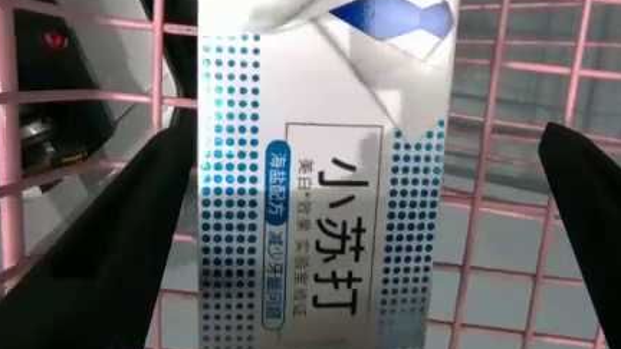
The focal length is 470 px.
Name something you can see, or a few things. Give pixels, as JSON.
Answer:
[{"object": "white-and-blue box", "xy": [322, 185]}]

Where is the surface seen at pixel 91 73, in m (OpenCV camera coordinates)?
(-0.256, -0.117, 0.552)

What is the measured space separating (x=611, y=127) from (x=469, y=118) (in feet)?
0.73

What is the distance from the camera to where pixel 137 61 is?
53.8 centimetres

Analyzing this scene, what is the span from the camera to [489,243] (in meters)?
0.77

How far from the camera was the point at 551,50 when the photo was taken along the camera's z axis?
0.70 metres

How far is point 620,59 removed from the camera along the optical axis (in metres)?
0.69

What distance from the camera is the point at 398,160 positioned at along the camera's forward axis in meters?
0.12

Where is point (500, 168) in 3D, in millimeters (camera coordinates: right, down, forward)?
(301, -9, 748)

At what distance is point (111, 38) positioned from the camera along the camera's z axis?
538 mm

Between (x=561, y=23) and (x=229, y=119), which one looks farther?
(x=561, y=23)

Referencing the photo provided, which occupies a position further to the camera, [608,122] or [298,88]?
[608,122]

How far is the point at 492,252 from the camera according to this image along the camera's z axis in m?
0.77

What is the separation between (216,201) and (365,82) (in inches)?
1.90

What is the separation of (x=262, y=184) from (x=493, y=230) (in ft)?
2.36

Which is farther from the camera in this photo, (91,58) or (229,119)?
(91,58)

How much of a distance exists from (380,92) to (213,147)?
4.4 centimetres

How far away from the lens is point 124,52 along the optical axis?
0.54 metres
